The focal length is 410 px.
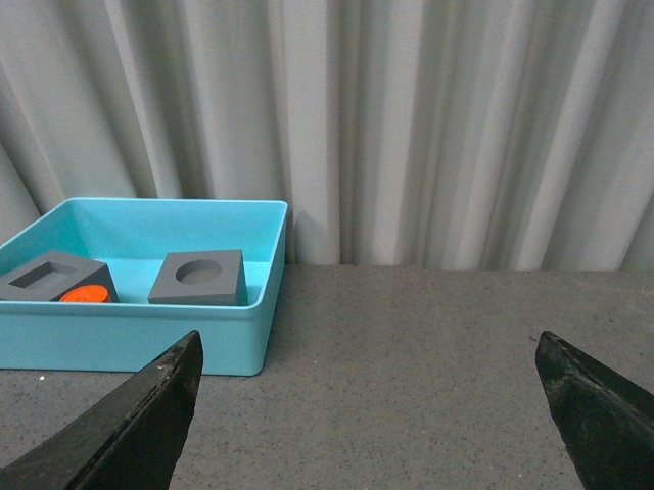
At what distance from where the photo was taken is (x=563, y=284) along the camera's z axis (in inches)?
22.93

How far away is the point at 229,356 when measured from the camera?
0.412 m

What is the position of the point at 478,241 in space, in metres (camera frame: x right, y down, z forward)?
(0.225, -0.013, 0.606)

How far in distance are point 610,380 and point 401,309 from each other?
1.496ft

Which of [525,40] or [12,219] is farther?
[12,219]

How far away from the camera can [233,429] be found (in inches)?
14.85

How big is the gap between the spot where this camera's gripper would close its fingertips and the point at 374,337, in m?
0.395

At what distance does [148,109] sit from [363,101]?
276mm

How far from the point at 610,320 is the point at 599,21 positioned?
35.3cm

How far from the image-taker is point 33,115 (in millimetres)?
509

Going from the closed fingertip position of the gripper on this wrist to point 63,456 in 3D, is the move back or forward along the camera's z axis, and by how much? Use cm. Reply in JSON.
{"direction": "back", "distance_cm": 4.0}

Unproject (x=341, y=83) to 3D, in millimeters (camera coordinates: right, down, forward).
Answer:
(18, -212, 515)

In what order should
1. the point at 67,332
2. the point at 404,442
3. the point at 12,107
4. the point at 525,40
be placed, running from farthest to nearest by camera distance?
the point at 12,107 > the point at 525,40 > the point at 67,332 > the point at 404,442

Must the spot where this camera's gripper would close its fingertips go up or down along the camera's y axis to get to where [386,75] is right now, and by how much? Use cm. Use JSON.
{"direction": "up", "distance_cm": 23.8}

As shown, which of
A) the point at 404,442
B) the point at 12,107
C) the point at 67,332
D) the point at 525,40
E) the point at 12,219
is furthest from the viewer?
the point at 12,219

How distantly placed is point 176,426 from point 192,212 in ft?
1.749

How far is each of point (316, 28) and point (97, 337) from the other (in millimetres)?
404

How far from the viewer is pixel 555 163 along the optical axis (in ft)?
1.780

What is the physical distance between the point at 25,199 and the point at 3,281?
0.200 meters

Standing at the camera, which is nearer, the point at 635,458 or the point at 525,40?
the point at 635,458

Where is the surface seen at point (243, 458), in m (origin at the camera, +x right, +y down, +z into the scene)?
(-0.073, 0.183, 0.353)

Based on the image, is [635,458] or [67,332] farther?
[67,332]

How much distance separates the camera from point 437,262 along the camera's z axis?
65.4 cm

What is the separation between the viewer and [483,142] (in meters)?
0.527

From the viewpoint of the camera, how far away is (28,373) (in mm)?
435

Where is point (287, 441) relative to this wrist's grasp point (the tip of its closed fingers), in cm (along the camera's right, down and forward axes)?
(-4.4, 15.1, 26.7)

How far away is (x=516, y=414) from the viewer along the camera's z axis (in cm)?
39.1
